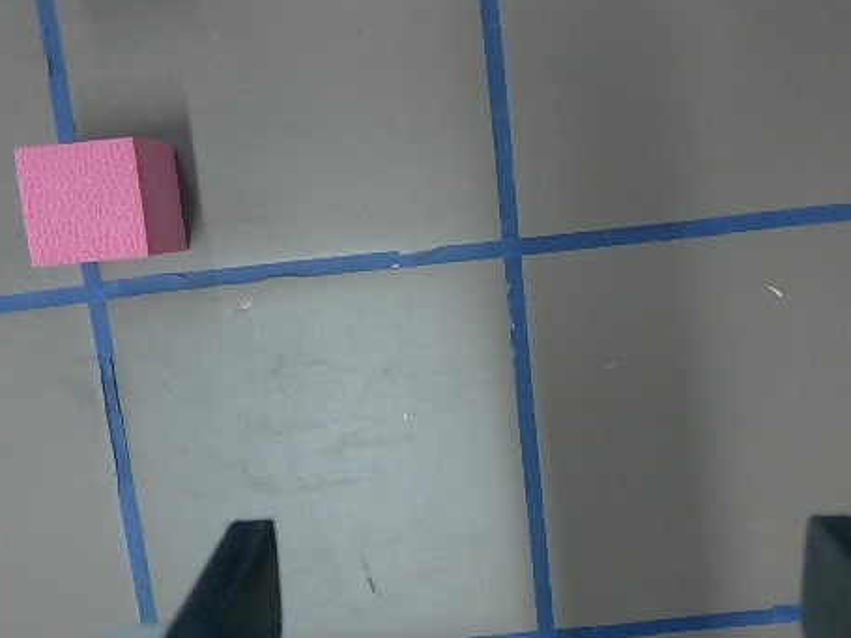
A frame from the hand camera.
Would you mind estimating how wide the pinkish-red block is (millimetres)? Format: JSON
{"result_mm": 79}
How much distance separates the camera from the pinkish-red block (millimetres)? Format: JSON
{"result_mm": 432}
